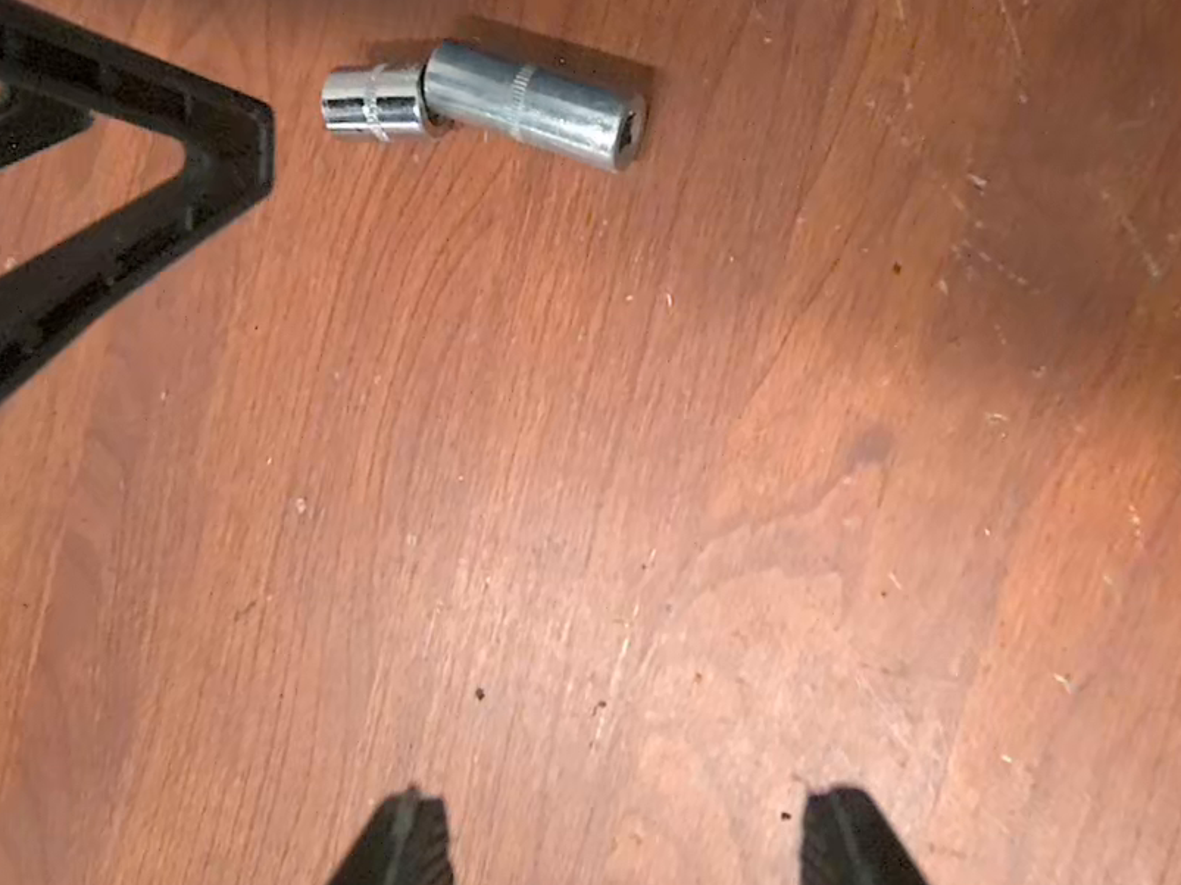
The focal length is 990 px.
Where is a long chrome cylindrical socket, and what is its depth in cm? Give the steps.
Position in the image: (525, 102)
Edges: (422, 71), (638, 139)
Apparent span = sqrt((638 - 422)^2 + (139 - 71)^2) = 226 px
Actual span ≈ 5.1 cm
Distance = focal length * actual span / apparent span = 990 * 5.1 / 226 = 22.3 cm
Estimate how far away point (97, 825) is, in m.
0.269
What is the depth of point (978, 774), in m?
0.196
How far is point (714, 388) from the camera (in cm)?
21.4
